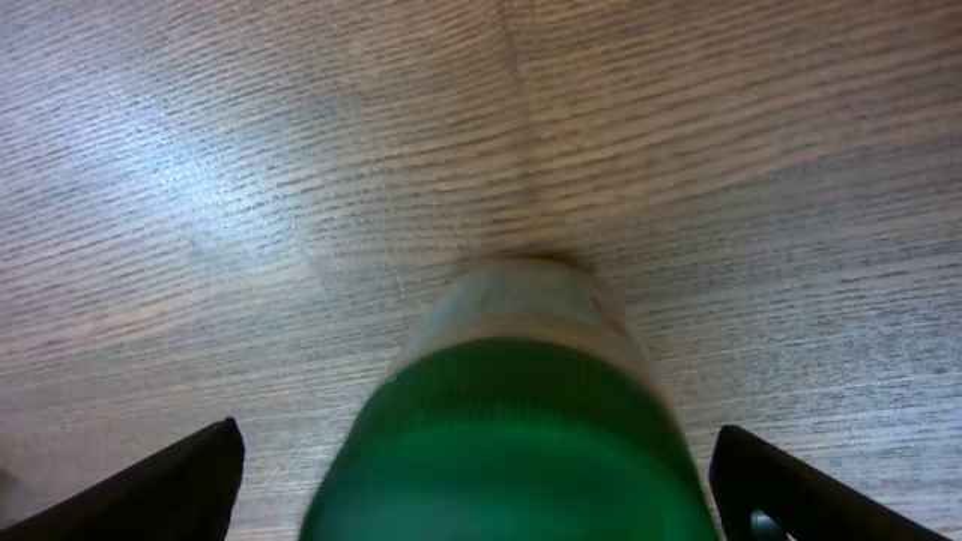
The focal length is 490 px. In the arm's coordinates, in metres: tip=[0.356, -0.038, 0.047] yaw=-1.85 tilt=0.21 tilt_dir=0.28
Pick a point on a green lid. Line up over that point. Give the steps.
Green lid: pixel (513, 445)
Where the gripper would land: (498, 334)
Gap right in the picture ≈ 0.008 m
Gap up in the picture ≈ 0.016 m, after correcting for the viewing angle (in raw pixels, the point is below the landing spot)
Picture right, in the arm's axes = (cos(yaw), sin(yaw)) = (cos(-1.85), sin(-1.85)) = (-0.276, -0.961)
Picture up, in the arm's axes = (-sin(yaw), cos(yaw)) = (0.961, -0.276)
Move = gap right × picture right + gap up × picture up = 0.008 × (-0.276, -0.961) + 0.016 × (0.961, -0.276) = (0.013, -0.012) m
Goal = tip + move = (0.356, -0.038) + (0.013, -0.012) = (0.369, -0.050) m
Length of the move = √(0.013² + (-0.012)²) = 0.018 m
Lined up already (within 0.02 m)? 0.018 < 0.02, so yes
